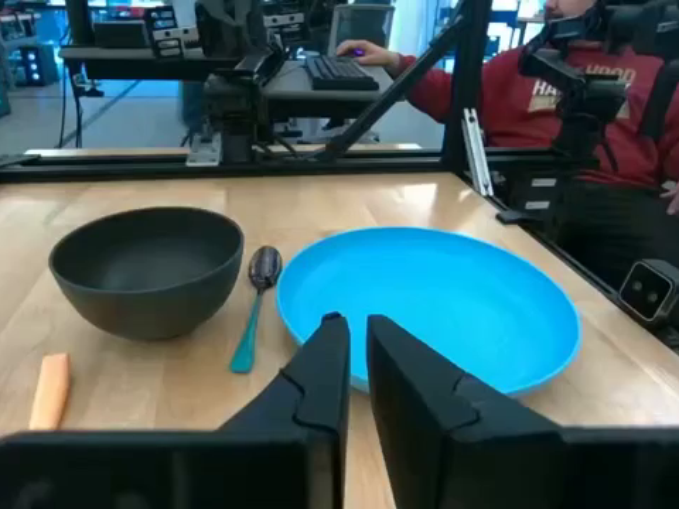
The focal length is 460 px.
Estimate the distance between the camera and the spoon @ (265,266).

460 millimetres

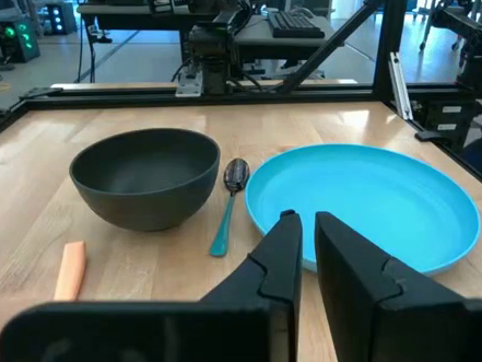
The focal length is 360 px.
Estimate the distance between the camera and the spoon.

460 millimetres

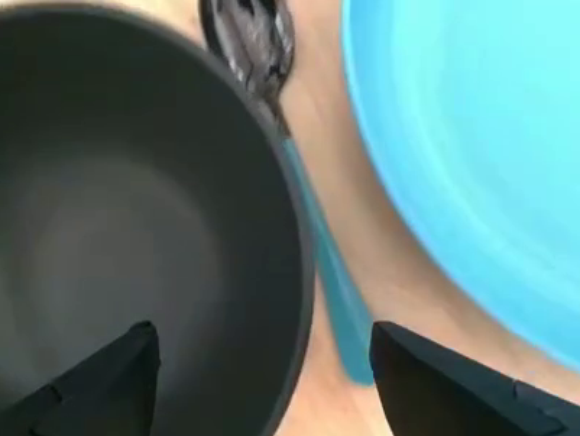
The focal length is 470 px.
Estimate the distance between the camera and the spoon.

175 millimetres

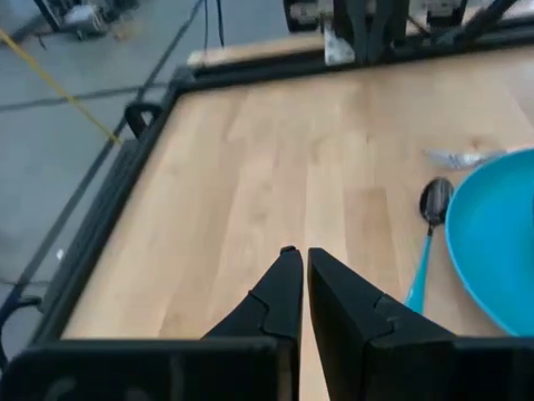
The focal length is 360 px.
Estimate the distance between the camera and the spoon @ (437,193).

383 millimetres

